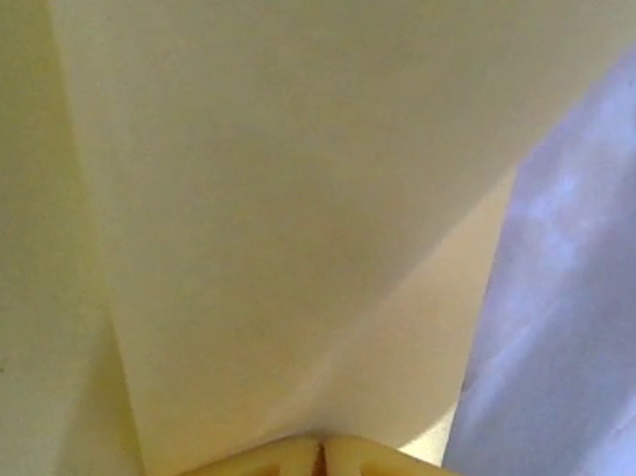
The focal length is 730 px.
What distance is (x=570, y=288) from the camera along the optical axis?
13.0 cm

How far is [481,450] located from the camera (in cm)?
13.0

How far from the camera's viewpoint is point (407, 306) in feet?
0.303

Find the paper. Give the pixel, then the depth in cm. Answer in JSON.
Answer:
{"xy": [288, 69], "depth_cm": 6.6}

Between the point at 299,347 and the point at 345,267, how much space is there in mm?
10

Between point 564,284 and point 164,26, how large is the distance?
9.4 centimetres

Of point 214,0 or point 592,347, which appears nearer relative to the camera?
point 214,0

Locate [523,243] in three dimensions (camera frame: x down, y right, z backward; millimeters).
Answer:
(1, 32, -113)

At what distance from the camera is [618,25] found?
0.106 metres

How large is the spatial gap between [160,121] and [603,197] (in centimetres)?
9.1

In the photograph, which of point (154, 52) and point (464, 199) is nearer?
point (154, 52)

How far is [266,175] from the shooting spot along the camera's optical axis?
0.226 feet

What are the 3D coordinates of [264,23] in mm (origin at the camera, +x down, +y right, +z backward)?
(-19, -5, -62)

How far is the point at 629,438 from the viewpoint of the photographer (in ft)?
0.610

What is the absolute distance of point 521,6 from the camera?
0.086m

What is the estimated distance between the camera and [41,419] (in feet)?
0.215

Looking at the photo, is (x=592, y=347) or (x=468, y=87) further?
(x=592, y=347)

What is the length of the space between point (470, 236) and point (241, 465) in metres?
0.041
